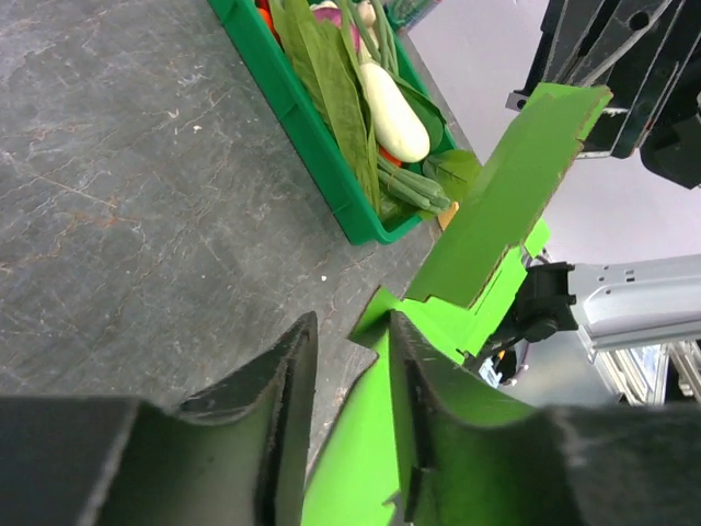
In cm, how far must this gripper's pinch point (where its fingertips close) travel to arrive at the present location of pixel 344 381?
32.7

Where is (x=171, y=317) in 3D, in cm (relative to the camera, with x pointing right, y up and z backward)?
(-15.8, -4.5, -36.3)

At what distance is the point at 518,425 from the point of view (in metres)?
0.037

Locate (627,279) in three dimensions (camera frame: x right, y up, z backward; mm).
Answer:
(306, -18, -483)

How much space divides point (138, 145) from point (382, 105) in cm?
25.6

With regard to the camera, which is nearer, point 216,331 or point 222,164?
point 216,331

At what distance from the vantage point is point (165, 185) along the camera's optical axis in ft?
1.290

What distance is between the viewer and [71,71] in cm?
36.9

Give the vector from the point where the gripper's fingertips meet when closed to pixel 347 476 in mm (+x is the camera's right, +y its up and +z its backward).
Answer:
(-1, -58, -7)

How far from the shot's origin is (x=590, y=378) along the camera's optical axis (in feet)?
2.737

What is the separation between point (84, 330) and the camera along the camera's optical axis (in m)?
0.320

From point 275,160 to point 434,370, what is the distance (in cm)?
43.3

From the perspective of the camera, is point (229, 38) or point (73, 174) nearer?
point (73, 174)

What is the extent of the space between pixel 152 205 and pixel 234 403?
0.356 m

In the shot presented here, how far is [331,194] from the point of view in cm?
50.2

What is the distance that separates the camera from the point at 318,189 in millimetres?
515

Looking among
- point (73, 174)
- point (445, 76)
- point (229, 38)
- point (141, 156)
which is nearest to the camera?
point (73, 174)

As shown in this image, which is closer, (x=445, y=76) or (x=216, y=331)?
(x=216, y=331)

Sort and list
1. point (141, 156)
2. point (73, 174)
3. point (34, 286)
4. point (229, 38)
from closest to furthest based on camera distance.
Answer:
point (34, 286) → point (73, 174) → point (141, 156) → point (229, 38)

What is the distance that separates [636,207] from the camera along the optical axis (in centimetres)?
74.3

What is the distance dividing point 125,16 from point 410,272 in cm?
42.4

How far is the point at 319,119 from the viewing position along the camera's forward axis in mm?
459

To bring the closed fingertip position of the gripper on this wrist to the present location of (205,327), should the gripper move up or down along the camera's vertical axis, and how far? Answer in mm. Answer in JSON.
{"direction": "down", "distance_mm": 36}

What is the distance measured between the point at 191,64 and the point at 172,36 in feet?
0.108

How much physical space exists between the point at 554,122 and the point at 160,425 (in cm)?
14.3

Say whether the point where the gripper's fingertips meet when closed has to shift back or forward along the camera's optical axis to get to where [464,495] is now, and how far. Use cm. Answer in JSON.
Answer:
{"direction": "back", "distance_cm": 9.6}

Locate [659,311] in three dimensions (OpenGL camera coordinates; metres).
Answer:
(0.340, -0.054, -0.478)
